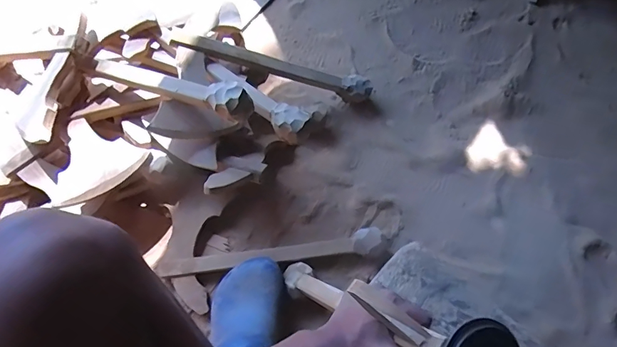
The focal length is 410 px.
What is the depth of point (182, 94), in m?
0.63
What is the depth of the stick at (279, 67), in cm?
75.2
